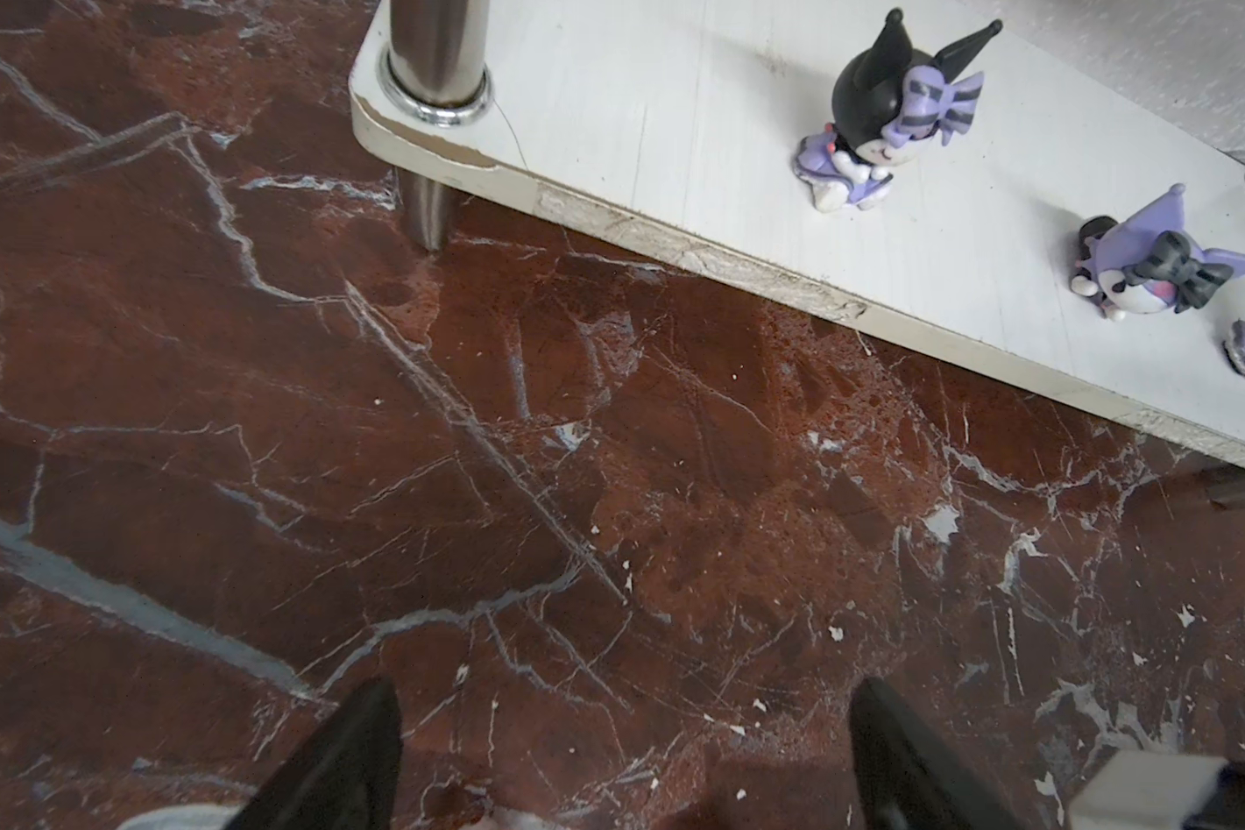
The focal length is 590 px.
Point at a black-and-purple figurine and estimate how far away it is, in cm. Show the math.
Location: (1140, 270)
Opposite edges: (1143, 206), (1185, 309)
Apparent span = √((1185 − 1143)² + (309 − 206)²) = 111 px
True span ≈ 4.1 cm
Distance from the camera = focal length × true span / apparent span = 590 × 4.1 / 111 = 21.8 cm
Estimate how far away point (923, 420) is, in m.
0.28
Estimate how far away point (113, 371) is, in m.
0.17
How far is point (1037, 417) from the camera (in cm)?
31.3
